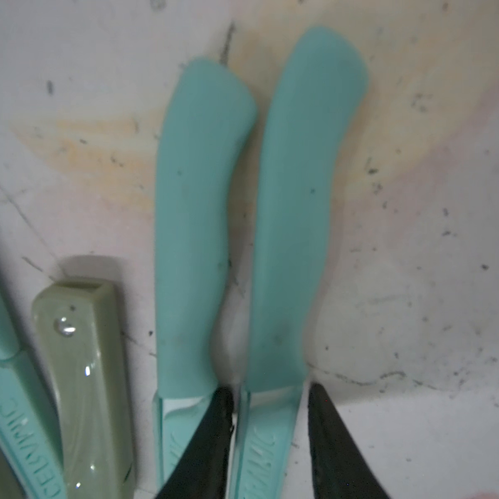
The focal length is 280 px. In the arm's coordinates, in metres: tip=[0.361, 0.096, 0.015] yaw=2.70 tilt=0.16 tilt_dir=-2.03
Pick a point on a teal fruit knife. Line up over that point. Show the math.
Teal fruit knife: pixel (187, 191)
Going straight down, the gripper lands at: (267, 404)
Offset right in the picture ≈ -0.019 m
Offset up in the picture ≈ 0.068 m
Picture right, in the arm's axes = (cos(yaw), sin(yaw)) = (cos(2.70), sin(2.70)) = (-0.904, 0.427)
Picture up, in the arm's axes = (-sin(yaw), cos(yaw)) = (-0.427, -0.904)
Move = offset right × picture right + offset up × picture up = -0.019 × (-0.904, 0.427) + 0.068 × (-0.427, -0.904) = (-0.012, -0.070) m
Target = tip + move = (0.361, 0.096) + (-0.012, -0.070) = (0.349, 0.026) m
Length of the move = √((-0.012)² + (-0.070)²) = 0.071 m
Lined up to begin with (within 0.02 m)? 0.071 ≥ 0.02, so no
